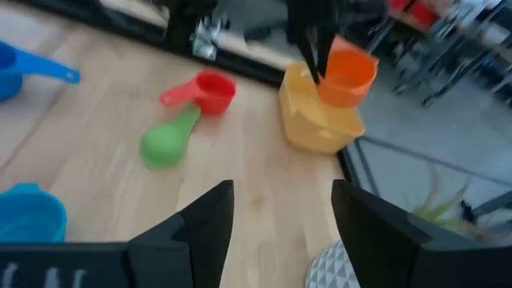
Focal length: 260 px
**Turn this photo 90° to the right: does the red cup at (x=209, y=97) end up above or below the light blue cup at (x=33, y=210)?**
below

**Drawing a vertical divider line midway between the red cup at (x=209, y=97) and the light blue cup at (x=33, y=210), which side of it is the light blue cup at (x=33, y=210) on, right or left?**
left

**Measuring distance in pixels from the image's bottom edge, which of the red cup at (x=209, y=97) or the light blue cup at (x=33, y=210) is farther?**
the red cup

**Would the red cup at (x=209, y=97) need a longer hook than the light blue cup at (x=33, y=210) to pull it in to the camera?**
yes

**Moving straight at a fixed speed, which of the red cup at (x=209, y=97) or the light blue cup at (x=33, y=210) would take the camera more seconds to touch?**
the red cup

